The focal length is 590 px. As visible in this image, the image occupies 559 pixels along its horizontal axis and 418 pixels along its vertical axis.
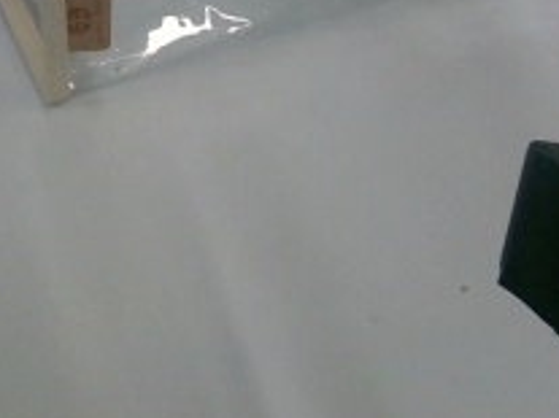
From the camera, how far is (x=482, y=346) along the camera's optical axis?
9.06 inches

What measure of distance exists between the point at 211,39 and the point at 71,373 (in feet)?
0.514

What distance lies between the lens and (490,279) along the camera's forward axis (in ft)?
0.790

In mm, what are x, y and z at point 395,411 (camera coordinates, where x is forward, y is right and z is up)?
(217, 38, -69)

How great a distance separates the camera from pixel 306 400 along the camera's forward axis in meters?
0.213

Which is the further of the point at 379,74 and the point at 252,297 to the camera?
the point at 379,74

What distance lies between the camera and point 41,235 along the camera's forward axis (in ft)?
0.718

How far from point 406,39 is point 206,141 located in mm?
107

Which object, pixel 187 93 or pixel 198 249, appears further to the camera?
pixel 187 93

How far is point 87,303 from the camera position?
21.2 centimetres

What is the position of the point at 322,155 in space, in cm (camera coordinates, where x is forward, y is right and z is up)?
(25.1, 1.7, 2.3)

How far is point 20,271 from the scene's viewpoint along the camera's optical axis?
8.37 inches

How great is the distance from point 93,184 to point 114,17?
8.7 cm

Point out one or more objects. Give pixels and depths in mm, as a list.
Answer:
- small brown tag [87, 17]: 210 mm

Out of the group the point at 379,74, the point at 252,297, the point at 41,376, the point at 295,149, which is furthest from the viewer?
the point at 379,74

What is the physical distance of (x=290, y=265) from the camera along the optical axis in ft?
0.755

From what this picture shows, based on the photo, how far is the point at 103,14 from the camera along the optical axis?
212 mm

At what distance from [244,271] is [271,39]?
111 mm
